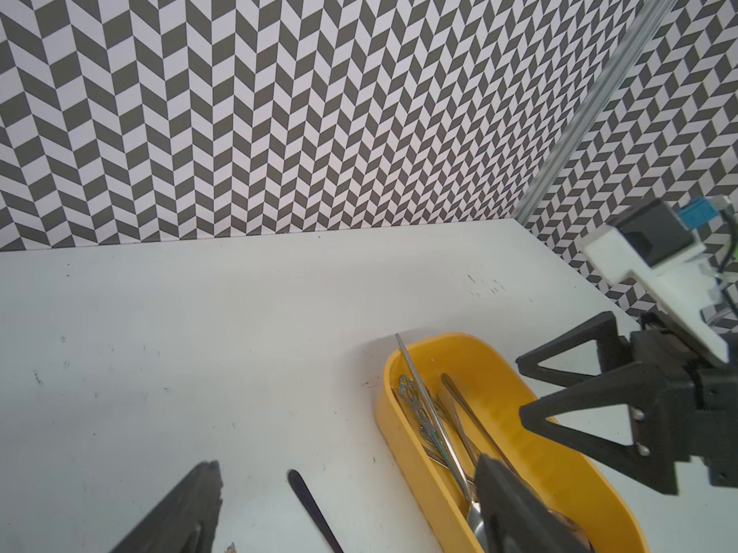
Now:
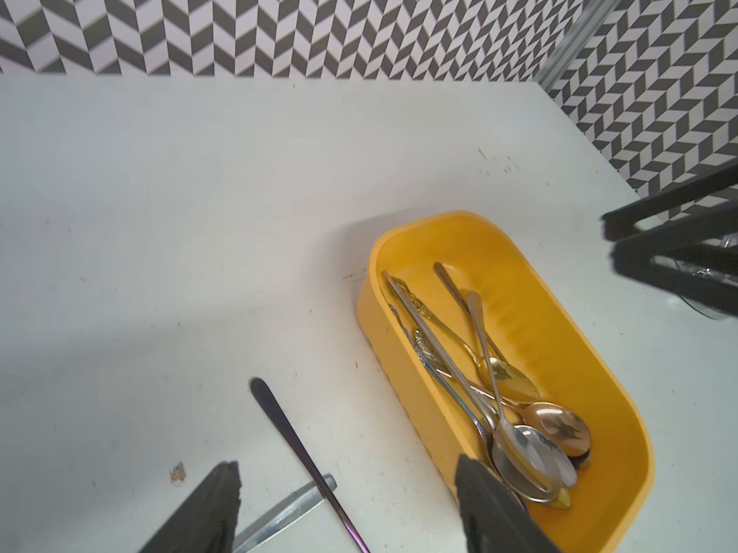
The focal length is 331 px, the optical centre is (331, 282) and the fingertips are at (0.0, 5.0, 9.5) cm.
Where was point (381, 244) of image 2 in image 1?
[392, 359]
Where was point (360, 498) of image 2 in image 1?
out of view
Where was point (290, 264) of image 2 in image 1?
[316, 374]
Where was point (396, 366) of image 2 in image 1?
[409, 462]
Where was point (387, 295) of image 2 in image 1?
[398, 398]
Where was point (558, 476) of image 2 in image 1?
out of view
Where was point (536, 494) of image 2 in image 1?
out of view
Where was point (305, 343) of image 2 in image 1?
[332, 441]
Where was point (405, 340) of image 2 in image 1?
[414, 436]
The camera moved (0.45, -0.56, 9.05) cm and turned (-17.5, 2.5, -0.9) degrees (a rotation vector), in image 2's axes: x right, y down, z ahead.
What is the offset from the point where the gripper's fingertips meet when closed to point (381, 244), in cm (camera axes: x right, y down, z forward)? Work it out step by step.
In image 1: (392, 359)
Lens distortion: small, but non-square pixels can throw off triangulation
Depth by eye ≈ 28.1 cm
Right of the camera ≈ 4.2 cm
Down from the camera ≈ -3.0 cm
From the fingertips = (right, down, depth) − fingertips = (4.2, -3.0, 28.1) − (0.0, 5.0, 9.5) = (4.2, -8.0, 18.6) cm
Between the fingers? no
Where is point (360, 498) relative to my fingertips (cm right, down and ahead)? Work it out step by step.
In image 1: out of view, so can't triangulate
Depth by eye ≈ 23.8 cm
Right of the camera ≈ 2.0 cm
Down from the camera ≈ 14.5 cm
From the fingertips = (right, down, depth) − fingertips = (2.0, 14.5, 23.8) − (0.0, 5.0, 9.5) = (2.0, 9.5, 14.3) cm
Between the fingers? no
